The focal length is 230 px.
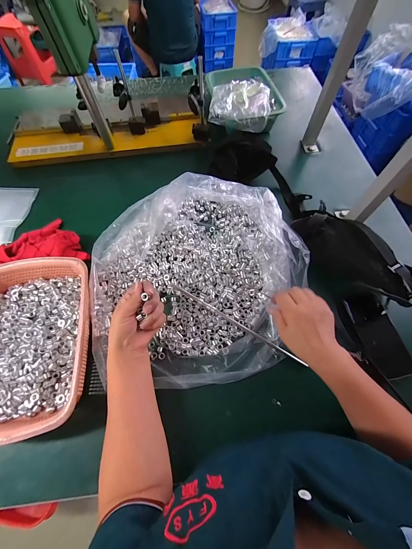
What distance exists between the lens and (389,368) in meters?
0.412

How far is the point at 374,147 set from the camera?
4.138 feet

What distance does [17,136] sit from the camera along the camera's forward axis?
68.3 cm

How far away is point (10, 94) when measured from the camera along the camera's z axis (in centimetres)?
77.0

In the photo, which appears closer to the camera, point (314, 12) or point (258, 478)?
point (258, 478)

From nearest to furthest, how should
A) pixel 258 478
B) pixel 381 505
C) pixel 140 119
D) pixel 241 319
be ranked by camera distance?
pixel 381 505, pixel 258 478, pixel 241 319, pixel 140 119

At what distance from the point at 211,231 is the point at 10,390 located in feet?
1.606

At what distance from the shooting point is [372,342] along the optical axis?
0.435 m

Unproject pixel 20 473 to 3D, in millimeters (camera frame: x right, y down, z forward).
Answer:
(-290, 310, 358)

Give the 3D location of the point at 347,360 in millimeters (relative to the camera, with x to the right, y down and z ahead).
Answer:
(216, 132, 350)

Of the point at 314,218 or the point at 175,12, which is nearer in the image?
the point at 314,218

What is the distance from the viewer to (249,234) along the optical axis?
1.722 feet

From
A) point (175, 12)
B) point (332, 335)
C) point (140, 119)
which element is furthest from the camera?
point (175, 12)

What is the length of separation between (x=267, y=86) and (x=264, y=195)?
0.418 metres

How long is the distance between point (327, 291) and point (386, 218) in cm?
26.1

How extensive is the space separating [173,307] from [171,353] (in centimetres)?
9.1

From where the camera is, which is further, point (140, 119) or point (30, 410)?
point (140, 119)

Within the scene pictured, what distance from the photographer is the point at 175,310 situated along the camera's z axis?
471 millimetres

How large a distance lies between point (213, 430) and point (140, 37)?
2.397m

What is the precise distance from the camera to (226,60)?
6.426 ft

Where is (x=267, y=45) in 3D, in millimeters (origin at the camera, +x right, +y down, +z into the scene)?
(428, -1589, 1588)

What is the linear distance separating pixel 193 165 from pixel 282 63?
1.552 m

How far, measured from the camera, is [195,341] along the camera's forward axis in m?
0.438
